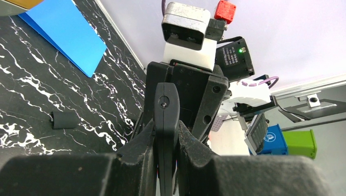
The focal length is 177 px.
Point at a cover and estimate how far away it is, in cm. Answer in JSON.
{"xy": [65, 119], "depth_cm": 39.9}
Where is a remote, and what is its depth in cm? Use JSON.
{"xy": [166, 119], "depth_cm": 8.7}
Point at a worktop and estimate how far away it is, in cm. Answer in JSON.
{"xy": [40, 82], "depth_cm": 37.7}
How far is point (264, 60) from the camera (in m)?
0.747
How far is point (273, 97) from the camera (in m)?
0.475
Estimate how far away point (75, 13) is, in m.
0.503
